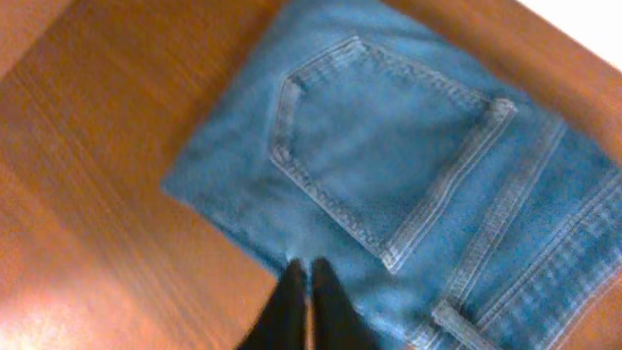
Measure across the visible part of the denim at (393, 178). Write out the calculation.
True span ≈ 30.0 cm
Endpoints: (238, 71), (581, 308)
Span in pixels = √((581 − 238)² + (308 − 71)²) = 417 px
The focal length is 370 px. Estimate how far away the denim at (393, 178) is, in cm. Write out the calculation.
Distance = focal length × true span ÷ span in pixels = 370 × 30.0 ÷ 417 = 26.6 cm
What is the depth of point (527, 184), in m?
0.252
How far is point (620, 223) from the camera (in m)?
0.239
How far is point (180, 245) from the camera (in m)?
0.326
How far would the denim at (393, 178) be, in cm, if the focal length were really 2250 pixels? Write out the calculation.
Distance = focal length × true span ÷ span in pixels = 2250 × 30.0 ÷ 417 = 161.9 cm
